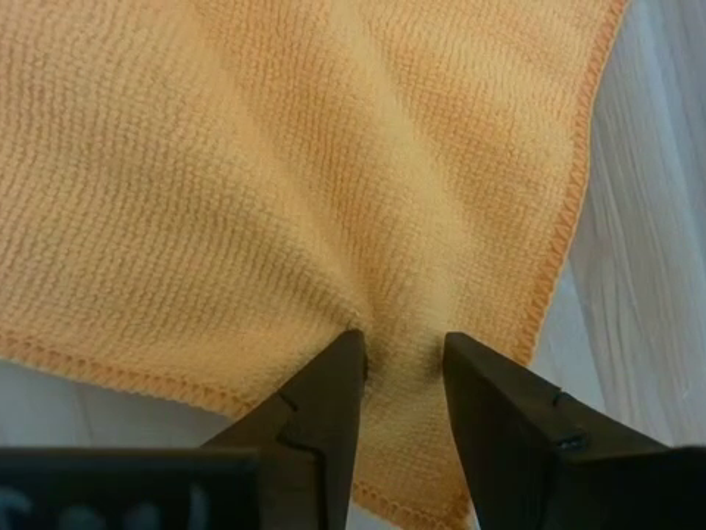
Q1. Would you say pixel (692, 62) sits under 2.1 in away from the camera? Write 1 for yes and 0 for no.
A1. 0

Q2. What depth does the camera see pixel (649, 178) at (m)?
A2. 0.111 m from the camera.

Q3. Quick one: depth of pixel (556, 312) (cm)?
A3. Estimated at 10.6 cm.

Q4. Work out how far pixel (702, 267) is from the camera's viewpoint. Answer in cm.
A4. That's 11.5 cm.

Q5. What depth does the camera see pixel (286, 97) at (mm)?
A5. Its depth is about 100 mm.

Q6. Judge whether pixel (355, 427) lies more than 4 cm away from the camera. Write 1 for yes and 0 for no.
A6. 1

